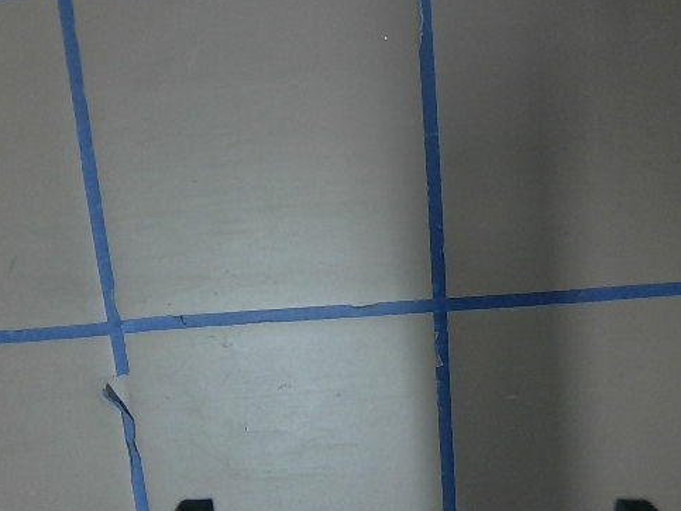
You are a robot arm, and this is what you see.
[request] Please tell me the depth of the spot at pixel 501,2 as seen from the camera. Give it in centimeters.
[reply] 43.6 centimetres
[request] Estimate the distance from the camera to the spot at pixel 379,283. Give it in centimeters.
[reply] 47.2 centimetres
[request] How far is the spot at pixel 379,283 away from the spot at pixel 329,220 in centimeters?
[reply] 5.8 centimetres
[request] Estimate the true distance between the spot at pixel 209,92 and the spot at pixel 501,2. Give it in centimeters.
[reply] 20.5 centimetres
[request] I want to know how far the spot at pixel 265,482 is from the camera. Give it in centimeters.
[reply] 50.4 centimetres
